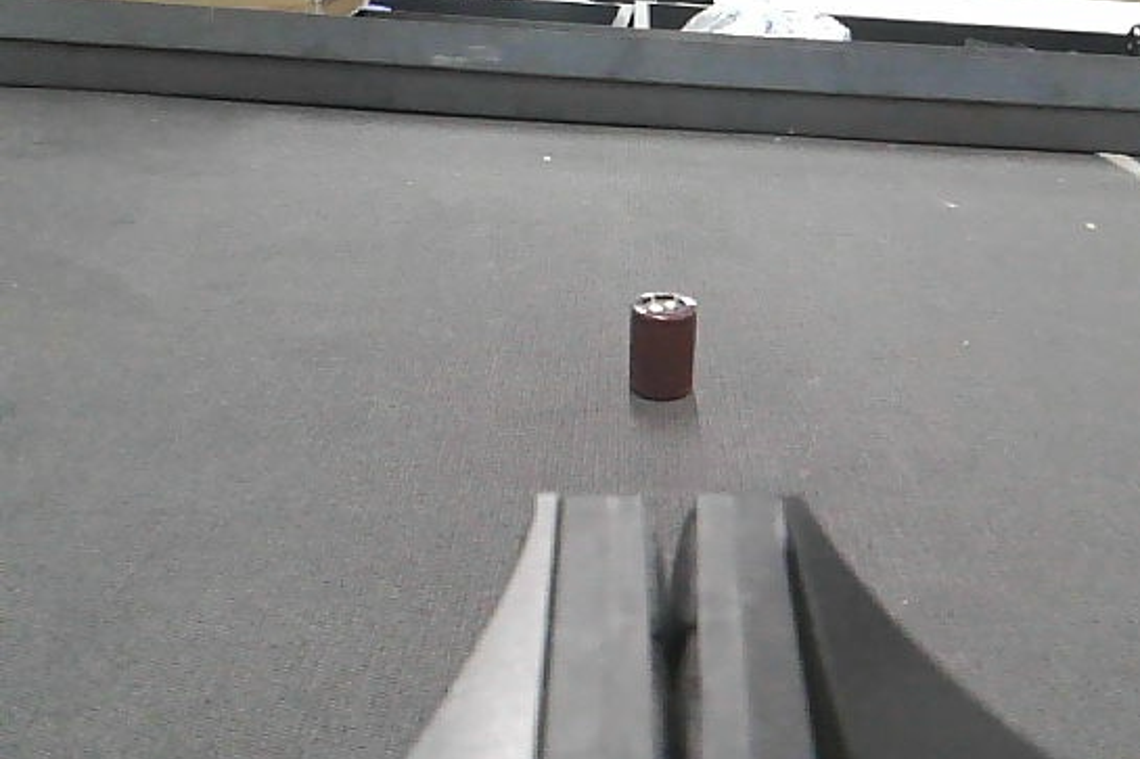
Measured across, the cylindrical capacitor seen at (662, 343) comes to 2.9 centimetres.
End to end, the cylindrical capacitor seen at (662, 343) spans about 4.8 centimetres.
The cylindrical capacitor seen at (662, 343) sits 45.3 centimetres from the camera.
